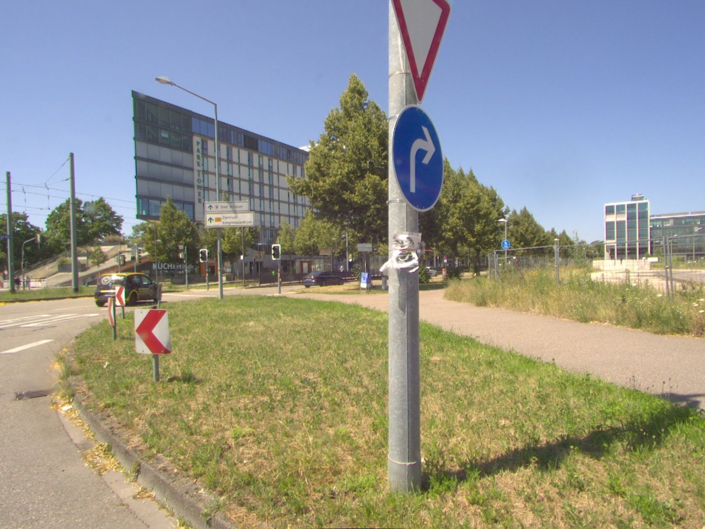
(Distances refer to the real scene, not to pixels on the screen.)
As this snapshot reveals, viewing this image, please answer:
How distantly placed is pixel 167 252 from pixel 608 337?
5667 cm

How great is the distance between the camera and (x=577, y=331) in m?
9.26

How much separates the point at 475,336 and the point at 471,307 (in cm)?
685

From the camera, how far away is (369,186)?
90.6 feet

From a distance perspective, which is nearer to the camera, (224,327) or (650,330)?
(650,330)

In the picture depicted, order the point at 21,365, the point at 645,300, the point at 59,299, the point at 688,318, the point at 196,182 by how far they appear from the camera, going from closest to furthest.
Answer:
the point at 21,365, the point at 688,318, the point at 645,300, the point at 59,299, the point at 196,182

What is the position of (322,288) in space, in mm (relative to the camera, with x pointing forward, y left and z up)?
(32976, 2298, -1775)

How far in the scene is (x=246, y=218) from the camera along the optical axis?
71.7 ft

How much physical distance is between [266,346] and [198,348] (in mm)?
1115

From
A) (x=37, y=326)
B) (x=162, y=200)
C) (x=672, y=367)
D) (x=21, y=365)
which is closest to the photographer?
(x=672, y=367)

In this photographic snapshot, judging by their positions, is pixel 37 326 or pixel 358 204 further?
pixel 358 204

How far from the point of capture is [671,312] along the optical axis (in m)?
8.84

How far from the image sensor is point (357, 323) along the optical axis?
10.3 m

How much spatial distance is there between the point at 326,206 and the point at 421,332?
843 inches

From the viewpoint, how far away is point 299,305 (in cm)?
1752

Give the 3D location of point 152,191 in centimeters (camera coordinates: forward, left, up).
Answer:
(7102, 3259, 1149)

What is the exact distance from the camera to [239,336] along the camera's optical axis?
8.98m

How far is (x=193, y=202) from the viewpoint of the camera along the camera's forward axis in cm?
7755

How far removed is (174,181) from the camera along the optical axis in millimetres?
74503

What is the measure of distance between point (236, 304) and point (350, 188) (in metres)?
12.3

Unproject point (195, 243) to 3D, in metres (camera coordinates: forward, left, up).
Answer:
(58.36, 21.04, 2.73)

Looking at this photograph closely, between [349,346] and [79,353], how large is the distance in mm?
4120

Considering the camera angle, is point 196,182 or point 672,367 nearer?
point 672,367
